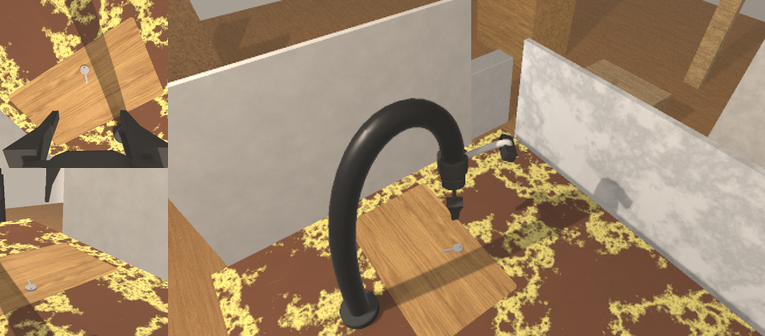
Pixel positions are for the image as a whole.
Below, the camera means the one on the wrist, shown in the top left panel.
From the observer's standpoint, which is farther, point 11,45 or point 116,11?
point 11,45

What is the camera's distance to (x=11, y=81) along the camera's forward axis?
0.384 meters

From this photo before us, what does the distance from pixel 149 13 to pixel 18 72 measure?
393 millimetres

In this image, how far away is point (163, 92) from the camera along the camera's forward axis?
387mm

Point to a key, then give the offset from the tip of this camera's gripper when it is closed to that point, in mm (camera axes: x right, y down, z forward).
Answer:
(84, 71), offset (-5, -80, 188)

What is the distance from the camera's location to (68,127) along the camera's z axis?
0.451 m

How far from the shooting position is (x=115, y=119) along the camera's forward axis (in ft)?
1.422

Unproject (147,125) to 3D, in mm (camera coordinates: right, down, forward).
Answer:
(238, 157, 443)

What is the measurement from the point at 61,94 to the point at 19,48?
173 millimetres

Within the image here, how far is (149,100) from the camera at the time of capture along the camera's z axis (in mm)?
400

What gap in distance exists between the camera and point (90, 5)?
29.9 centimetres

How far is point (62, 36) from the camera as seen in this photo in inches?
12.97

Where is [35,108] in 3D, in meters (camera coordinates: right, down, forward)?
(-0.162, 0.083, 0.421)

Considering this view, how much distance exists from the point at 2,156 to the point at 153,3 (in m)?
0.781

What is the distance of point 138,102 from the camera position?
0.403 m

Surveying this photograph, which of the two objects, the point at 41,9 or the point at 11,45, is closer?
the point at 41,9
